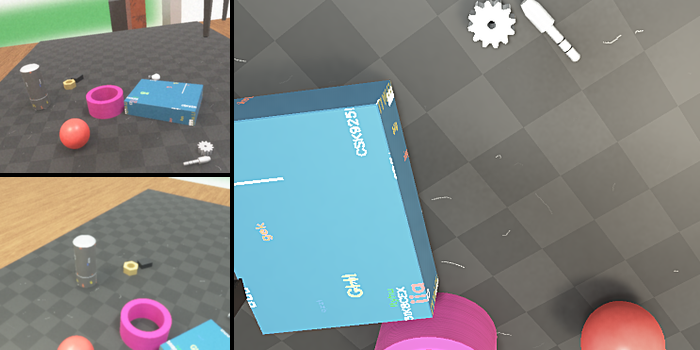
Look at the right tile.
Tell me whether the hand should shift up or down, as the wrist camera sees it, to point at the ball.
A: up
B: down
B
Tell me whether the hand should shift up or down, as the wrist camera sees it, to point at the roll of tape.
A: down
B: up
A
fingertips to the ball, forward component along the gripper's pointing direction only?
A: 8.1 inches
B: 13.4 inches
A
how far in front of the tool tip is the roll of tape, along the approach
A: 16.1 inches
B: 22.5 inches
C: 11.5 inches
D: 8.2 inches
D
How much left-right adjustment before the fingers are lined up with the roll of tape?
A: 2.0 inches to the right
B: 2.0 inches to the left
B
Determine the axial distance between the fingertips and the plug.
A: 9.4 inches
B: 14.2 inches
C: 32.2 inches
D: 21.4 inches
A
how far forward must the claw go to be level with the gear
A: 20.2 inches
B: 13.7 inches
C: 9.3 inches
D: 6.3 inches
C
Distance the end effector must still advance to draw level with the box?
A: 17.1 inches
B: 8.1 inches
B
